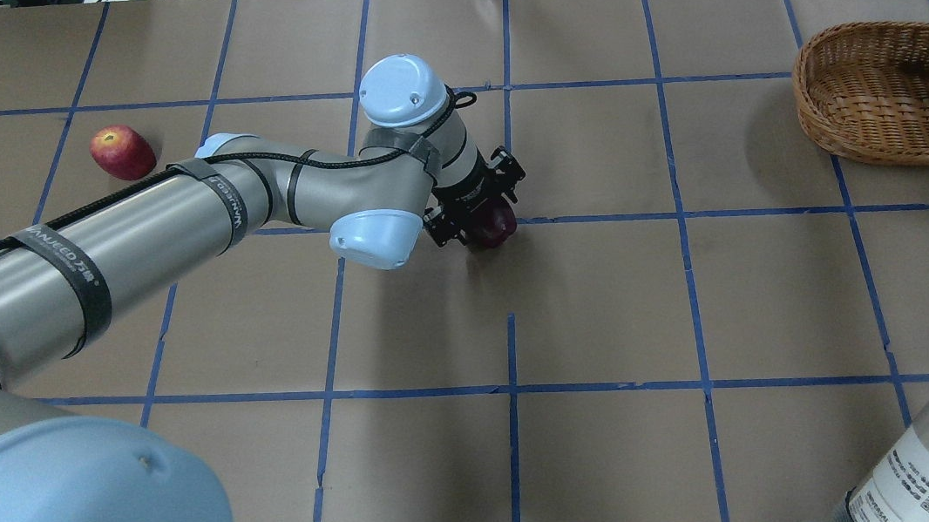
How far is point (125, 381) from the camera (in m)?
0.820
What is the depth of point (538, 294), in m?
0.835
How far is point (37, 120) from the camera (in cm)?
100.9
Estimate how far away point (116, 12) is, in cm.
109.8
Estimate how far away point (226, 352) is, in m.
0.826
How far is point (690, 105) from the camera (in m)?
0.950
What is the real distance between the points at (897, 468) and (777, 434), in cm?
32.9
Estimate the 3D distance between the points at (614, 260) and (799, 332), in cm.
25.5
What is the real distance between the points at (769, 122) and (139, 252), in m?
0.859
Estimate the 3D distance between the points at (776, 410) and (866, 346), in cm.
15.5
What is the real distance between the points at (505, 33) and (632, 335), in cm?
54.7
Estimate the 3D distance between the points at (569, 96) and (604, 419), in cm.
49.5
